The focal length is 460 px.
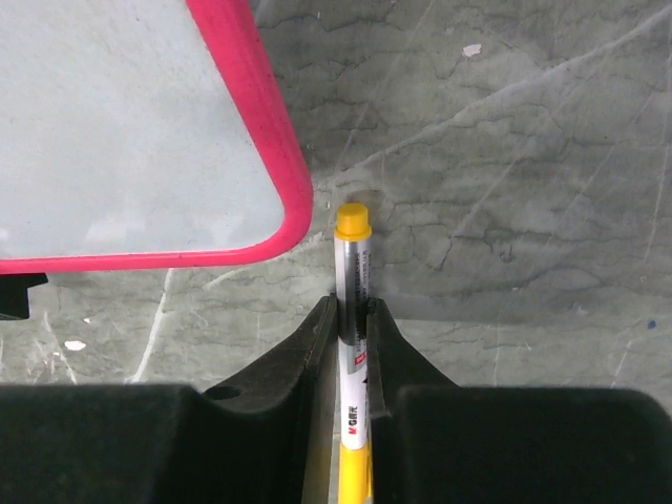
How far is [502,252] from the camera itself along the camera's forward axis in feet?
0.444

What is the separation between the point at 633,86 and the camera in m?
0.107

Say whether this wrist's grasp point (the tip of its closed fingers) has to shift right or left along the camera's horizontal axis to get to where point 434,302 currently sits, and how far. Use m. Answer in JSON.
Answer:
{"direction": "right", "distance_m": 0.027}

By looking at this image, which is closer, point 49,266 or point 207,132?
point 207,132

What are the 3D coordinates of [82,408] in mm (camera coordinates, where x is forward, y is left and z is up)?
(34, 18, -11)

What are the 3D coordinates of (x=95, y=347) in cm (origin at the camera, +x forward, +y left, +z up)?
(17.8, 9.1, -3.6)

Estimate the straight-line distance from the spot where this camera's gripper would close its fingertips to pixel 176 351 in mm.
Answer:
72

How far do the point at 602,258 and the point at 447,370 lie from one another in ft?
0.212

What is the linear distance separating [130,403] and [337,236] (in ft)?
0.329

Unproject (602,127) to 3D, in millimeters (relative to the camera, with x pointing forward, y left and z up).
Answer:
(113, -69, 33)

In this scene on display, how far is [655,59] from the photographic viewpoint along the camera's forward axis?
103 mm

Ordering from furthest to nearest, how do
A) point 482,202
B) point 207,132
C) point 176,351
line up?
1. point 176,351
2. point 482,202
3. point 207,132

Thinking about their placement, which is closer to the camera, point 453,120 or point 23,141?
point 23,141

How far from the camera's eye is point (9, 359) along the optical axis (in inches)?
7.41

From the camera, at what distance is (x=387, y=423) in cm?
4.2

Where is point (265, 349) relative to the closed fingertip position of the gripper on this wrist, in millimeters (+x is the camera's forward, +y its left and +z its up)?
(19, 31, -17)

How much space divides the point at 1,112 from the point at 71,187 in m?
0.019

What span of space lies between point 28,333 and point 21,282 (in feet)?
0.151

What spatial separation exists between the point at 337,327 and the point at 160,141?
84mm

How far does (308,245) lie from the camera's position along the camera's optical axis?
0.470 ft

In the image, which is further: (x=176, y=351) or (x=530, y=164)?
(x=176, y=351)

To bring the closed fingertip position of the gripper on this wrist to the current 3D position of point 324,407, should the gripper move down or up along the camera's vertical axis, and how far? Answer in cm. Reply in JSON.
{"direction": "down", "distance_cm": 2.1}

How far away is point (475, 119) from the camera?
11.7 centimetres

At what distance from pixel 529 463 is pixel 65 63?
74 millimetres

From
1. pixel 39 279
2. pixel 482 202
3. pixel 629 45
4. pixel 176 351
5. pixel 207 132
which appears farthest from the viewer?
pixel 176 351

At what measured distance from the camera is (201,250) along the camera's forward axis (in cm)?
11.1

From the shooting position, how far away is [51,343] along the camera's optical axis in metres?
0.181
